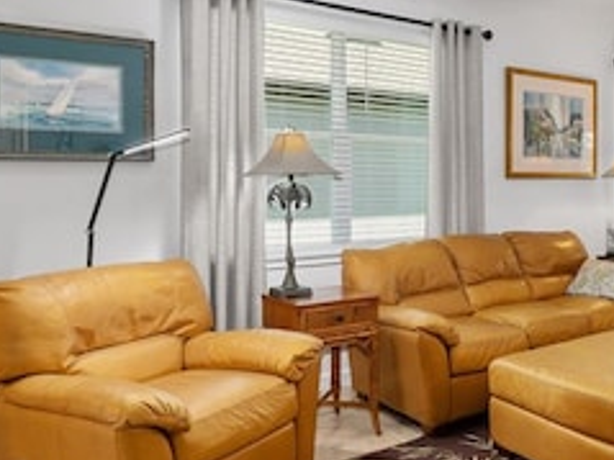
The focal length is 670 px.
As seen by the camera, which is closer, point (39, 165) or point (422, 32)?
point (39, 165)

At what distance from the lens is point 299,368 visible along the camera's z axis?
9.20ft

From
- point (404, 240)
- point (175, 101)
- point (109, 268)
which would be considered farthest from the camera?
point (404, 240)

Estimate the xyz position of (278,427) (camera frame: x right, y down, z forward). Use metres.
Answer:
(-0.07, 0.75, 2.73)

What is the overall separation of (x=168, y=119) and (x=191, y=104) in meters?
0.16

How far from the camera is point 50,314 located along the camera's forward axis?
9.09 ft

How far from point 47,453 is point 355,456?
128 cm

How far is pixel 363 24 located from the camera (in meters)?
4.18

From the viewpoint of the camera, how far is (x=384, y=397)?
3665mm

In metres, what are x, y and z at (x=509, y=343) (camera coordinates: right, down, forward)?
(1.07, 0.59, 3.39)

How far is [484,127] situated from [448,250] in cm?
112

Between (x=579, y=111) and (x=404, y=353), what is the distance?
2782 millimetres

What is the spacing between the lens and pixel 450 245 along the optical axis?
13.4 ft

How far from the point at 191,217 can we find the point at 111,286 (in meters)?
0.76

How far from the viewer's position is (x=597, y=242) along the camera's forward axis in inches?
206

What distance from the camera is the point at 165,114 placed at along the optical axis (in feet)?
12.4

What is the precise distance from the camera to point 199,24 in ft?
12.1

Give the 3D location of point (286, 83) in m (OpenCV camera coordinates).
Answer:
(-0.08, -0.88, 4.06)

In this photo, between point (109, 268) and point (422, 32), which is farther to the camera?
point (422, 32)

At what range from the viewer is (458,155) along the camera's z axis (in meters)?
4.44

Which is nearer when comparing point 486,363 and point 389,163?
point 486,363

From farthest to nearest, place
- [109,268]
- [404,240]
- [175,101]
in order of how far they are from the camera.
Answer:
[404,240] > [175,101] > [109,268]

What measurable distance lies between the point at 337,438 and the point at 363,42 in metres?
2.37
